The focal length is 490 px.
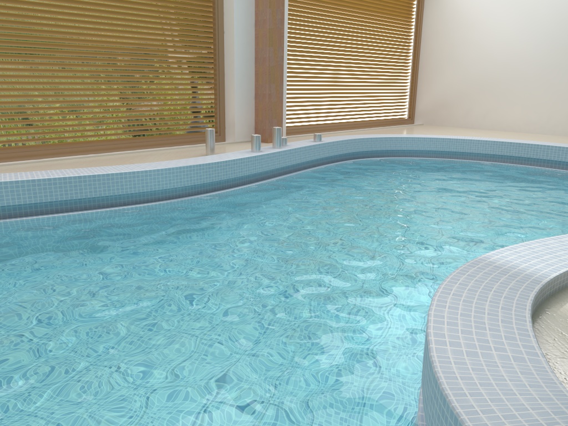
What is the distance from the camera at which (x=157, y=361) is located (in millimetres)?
2073

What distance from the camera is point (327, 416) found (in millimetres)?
1748

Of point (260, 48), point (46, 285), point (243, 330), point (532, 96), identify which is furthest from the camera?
point (532, 96)

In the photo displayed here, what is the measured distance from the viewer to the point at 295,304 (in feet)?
8.58

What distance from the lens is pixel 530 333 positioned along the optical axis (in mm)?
1669

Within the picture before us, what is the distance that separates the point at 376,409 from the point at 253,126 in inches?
234

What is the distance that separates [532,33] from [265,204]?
23.4 ft

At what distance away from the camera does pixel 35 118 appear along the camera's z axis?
13.4 metres

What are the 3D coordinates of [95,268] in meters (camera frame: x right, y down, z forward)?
(-1.18, 0.34, 3.07)

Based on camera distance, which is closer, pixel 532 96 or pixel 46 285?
pixel 46 285

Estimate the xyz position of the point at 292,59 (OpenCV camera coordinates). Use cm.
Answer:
(14, -259, 829)

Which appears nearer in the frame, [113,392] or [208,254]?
[113,392]

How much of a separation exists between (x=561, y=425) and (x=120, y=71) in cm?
612

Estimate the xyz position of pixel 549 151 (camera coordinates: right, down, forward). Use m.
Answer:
(3.74, -0.86, 6.92)

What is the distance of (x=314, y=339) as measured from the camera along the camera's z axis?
89.5 inches

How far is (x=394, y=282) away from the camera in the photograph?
294 centimetres

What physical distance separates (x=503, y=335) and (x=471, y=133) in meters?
8.09

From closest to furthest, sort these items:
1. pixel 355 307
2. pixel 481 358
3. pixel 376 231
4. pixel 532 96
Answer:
pixel 481 358 < pixel 355 307 < pixel 376 231 < pixel 532 96

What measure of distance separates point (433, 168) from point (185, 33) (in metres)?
3.91

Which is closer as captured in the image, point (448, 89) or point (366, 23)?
point (366, 23)

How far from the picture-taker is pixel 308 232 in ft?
12.7

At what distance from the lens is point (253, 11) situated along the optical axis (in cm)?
691

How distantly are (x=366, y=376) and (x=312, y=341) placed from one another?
13.3 inches
